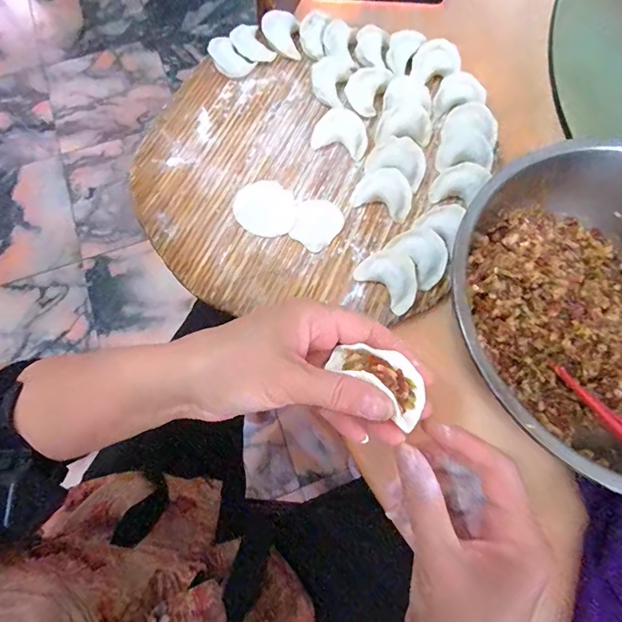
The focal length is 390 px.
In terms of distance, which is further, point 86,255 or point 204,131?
point 86,255

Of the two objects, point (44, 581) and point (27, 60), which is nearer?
point (44, 581)

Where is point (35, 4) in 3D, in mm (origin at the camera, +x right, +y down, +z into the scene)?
(-1061, -1179, 1514)

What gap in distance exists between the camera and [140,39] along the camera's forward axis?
1449mm

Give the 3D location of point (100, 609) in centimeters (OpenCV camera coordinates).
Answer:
(-12.0, 17.0, 22.4)

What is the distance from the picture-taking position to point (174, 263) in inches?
14.08

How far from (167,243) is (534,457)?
1.221 feet

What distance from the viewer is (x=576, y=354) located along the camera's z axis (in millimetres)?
318

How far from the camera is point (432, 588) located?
20.2cm

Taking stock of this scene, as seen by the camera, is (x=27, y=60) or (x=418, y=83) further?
(x=27, y=60)

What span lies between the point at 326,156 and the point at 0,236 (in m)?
1.263

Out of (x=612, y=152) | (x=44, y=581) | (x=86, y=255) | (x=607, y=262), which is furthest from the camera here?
(x=86, y=255)

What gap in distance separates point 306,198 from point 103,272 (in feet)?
3.223

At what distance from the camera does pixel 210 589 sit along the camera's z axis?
275 mm

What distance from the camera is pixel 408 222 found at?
375mm

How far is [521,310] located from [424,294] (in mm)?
81

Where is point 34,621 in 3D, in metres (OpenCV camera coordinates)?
(-0.136, 0.153, 0.193)

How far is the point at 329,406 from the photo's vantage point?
0.215m

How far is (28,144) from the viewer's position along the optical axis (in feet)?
4.177

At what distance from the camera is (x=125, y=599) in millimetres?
239

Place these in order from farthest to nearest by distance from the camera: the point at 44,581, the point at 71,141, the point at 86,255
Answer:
1. the point at 71,141
2. the point at 86,255
3. the point at 44,581

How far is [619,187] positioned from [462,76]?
190 mm

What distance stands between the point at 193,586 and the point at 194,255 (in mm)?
258
